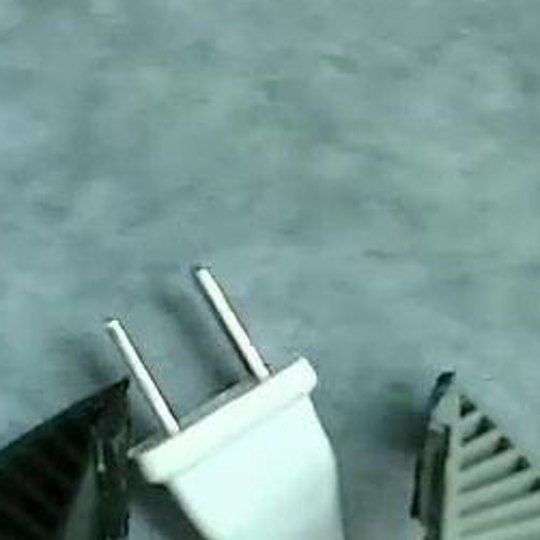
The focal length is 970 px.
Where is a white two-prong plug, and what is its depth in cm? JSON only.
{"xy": [252, 485], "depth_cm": 11.6}
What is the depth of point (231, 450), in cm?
11.5
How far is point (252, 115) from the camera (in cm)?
13.4
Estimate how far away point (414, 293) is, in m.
0.13
